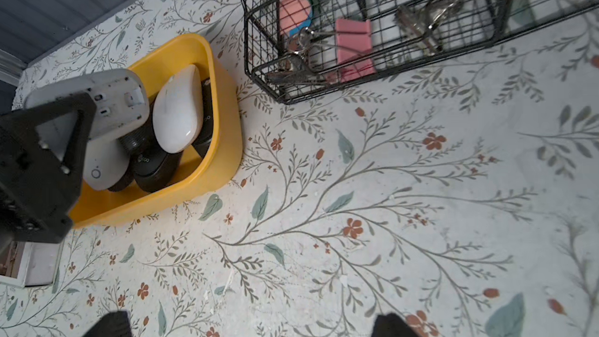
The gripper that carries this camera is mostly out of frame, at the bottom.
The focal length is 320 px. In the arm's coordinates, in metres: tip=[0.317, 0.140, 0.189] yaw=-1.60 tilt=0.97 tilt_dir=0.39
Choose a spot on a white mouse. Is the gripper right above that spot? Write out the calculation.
White mouse: at (178, 114)
Going straight down, the gripper lands at: (377, 305)
Gap right in the picture ≈ -0.159 m
Gap up in the picture ≈ 0.163 m
Picture right, in the arm's axes = (cos(yaw), sin(yaw)) = (cos(-1.60), sin(-1.60)) = (-0.029, -1.000)
Picture up, in the arm's axes = (-sin(yaw), cos(yaw)) = (1.000, -0.029)
Move = gap right × picture right + gap up × picture up = -0.159 × (-0.029, -1.000) + 0.163 × (1.000, -0.029) = (0.168, 0.154) m
Goal = tip + move = (0.317, 0.140) + (0.168, 0.154) = (0.485, 0.294) m
Distance to move = √(0.168² + 0.154²) = 0.228 m
Lined up (within 0.02 m)? 0.228 ≥ 0.02, so no
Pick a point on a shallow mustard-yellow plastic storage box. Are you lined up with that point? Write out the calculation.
Shallow mustard-yellow plastic storage box: at (197, 175)
Going straight down, the gripper lands at: (377, 305)
Gap right in the picture ≈ -0.126 m
Gap up in the picture ≈ 0.097 m
Picture right, in the arm's axes = (cos(yaw), sin(yaw)) = (cos(-1.60), sin(-1.60)) = (-0.029, -1.000)
Picture up, in the arm's axes = (-sin(yaw), cos(yaw)) = (1.000, -0.029)
Move = gap right × picture right + gap up × picture up = -0.126 × (-0.029, -1.000) + 0.097 × (1.000, -0.029) = (0.101, 0.123) m
Goal = tip + move = (0.317, 0.140) + (0.101, 0.123) = (0.418, 0.263) m
Distance to move = √(0.101² + 0.123²) = 0.159 m
Lined up (within 0.02 m)? 0.159 ≥ 0.02, so no
